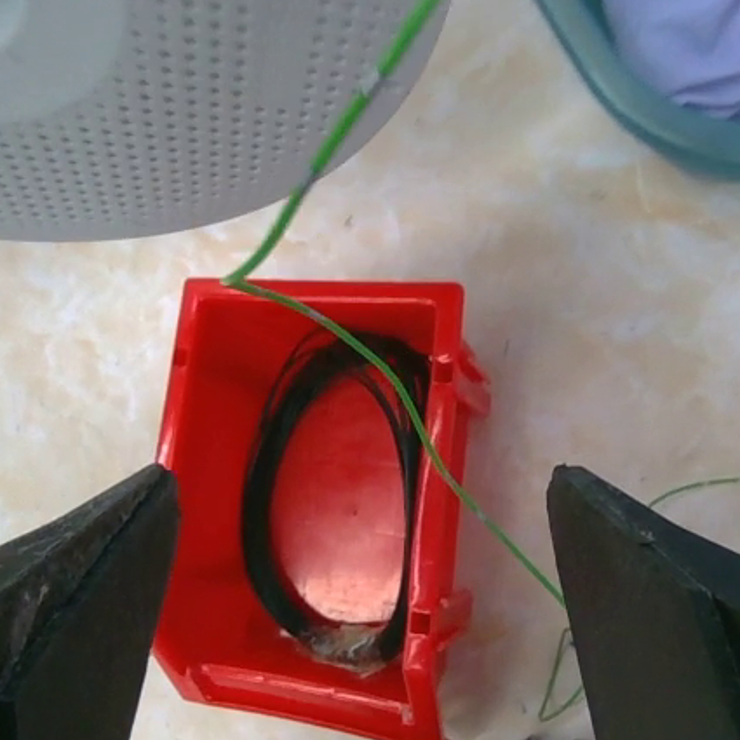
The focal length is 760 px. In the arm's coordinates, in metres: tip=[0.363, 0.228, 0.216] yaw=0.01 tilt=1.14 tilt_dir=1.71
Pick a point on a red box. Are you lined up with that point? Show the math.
Red box: at (241, 667)
Spot straight below the gripper: (496, 531)
Error right in the picture ≈ -0.104 m
Error up in the picture ≈ -0.057 m
Picture right, in the arm's axes = (cos(yaw), sin(yaw)) = (cos(0.01), sin(0.01)) = (1.000, 0.010)
Picture up, in the arm's axes = (-sin(yaw), cos(yaw)) = (-0.010, 1.000)
Move = error right × picture right + error up × picture up = -0.104 × (1.000, 0.010) + (-0.057) × (-0.010, 1.000) = (-0.103, -0.058) m
Target = tip + move = (0.363, 0.228) + (-0.103, -0.058) = (0.260, 0.170) m
Distance to move = √((-0.103)² + (-0.058)²) = 0.118 m
Lined up (within 0.02 m)? 0.118 ≥ 0.02, so no
